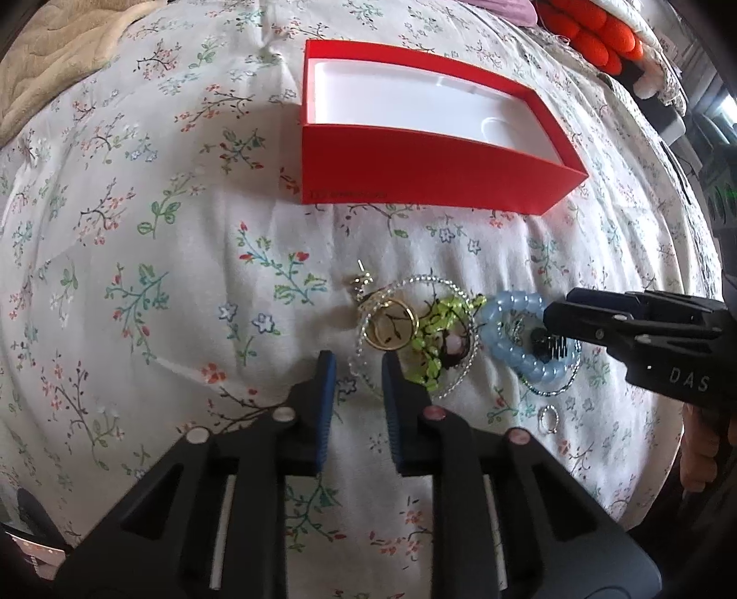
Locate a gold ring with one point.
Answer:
(391, 326)

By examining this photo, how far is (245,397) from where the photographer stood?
110 mm

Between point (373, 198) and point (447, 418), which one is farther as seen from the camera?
point (373, 198)

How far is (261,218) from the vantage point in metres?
0.14

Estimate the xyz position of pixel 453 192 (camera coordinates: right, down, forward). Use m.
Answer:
(0.056, -0.055, 0.149)

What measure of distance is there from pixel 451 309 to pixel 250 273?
0.10 m

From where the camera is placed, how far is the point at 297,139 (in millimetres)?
161

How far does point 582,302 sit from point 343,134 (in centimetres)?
17.1

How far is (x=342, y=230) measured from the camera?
14.6 cm

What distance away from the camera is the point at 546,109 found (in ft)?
0.48

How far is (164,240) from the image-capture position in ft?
0.40

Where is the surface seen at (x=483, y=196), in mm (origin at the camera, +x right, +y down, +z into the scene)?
(77, -57, 153)

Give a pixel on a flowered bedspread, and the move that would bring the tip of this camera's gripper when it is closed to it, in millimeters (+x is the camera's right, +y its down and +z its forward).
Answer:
(138, 230), offset (-120, -67, -10)

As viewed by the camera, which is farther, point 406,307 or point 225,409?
point 406,307

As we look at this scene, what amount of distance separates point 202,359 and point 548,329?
0.593ft

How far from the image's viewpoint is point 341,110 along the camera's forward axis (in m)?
0.13

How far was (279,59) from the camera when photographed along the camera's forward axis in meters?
0.18

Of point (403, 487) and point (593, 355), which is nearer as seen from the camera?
point (403, 487)

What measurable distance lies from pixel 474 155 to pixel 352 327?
0.337 feet
